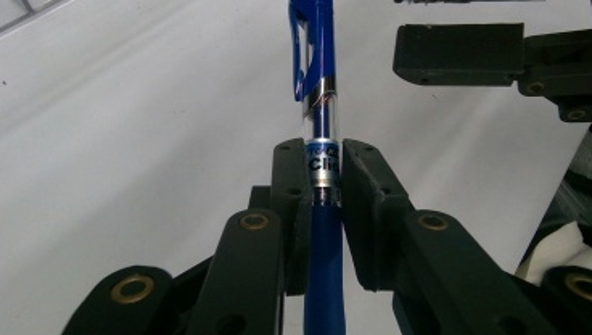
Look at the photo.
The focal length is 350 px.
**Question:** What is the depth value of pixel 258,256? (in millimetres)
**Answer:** 63 millimetres

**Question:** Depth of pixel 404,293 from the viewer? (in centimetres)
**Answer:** 7.5 centimetres

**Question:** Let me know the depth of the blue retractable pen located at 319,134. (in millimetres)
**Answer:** 99 millimetres

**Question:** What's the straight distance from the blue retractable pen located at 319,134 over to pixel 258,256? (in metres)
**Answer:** 0.045 metres

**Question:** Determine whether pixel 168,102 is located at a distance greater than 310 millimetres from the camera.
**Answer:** no

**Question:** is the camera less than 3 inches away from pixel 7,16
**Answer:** no

